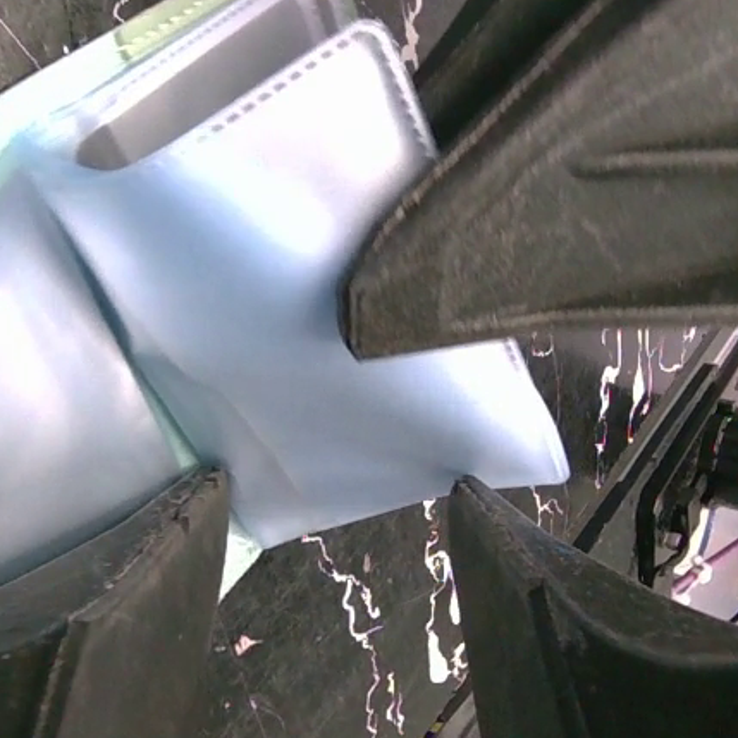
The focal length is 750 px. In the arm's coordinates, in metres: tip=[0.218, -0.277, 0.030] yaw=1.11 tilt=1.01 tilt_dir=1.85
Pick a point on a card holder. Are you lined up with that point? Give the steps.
Card holder: at (219, 222)
Spot straight below the gripper: (332, 486)
Offset right in the picture ≈ -0.041 m
Offset up in the picture ≈ 0.053 m
Picture right, in the arm's axes = (cos(yaw), sin(yaw)) = (cos(1.11), sin(1.11)) = (0.445, 0.896)
Picture up, in the arm's axes = (-sin(yaw), cos(yaw)) = (-0.896, 0.445)
Move = offset right × picture right + offset up × picture up = -0.041 × (0.445, 0.896) + 0.053 × (-0.896, 0.445) = (-0.066, -0.013) m
New position = tip + move = (0.218, -0.277) + (-0.066, -0.013) = (0.152, -0.290) m
Distance to move = √((-0.066)² + (-0.013)²) = 0.067 m
Lined up (within 0.02 m)? 0.067 ≥ 0.02, so no
